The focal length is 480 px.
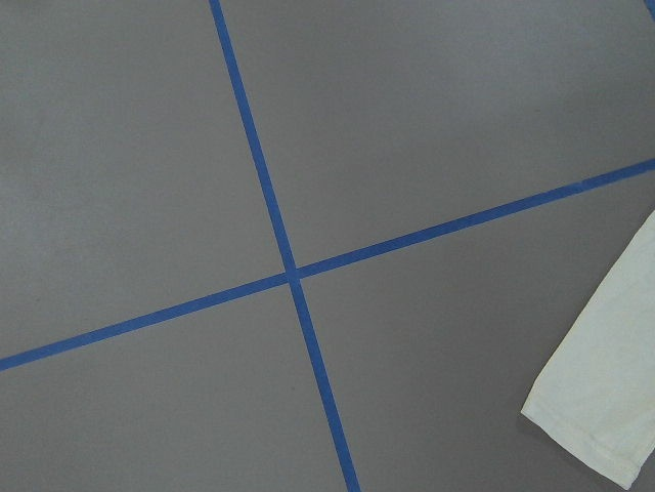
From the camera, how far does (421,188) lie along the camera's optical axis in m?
0.43

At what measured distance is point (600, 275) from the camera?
1.327 feet

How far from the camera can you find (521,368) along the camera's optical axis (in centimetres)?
39.3

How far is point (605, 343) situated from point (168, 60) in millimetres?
472

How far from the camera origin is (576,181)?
16.56 inches

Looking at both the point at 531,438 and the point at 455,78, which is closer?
the point at 531,438

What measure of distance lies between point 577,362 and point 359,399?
18.1 centimetres

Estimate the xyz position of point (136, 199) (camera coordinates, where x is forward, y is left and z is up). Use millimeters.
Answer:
(441, 177, 46)

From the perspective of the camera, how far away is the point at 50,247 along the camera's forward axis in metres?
0.44

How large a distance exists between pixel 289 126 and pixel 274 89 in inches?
1.61

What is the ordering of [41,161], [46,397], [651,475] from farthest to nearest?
[41,161]
[46,397]
[651,475]

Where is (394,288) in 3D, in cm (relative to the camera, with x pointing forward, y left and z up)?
(41.2, -5.8, -3.4)

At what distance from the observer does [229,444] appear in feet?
1.29

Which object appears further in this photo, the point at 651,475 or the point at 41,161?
the point at 41,161

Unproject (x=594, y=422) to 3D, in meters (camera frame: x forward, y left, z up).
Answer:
(0.379, -0.213, -0.139)

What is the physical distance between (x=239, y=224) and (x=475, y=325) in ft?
0.73

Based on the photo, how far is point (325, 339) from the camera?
0.41 metres

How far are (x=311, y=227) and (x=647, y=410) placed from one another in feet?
1.02

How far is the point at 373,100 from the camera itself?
0.45 meters

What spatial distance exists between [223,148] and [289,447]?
10.66 inches

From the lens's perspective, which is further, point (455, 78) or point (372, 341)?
point (455, 78)

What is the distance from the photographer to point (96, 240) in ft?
1.43

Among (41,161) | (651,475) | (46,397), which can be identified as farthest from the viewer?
(41,161)
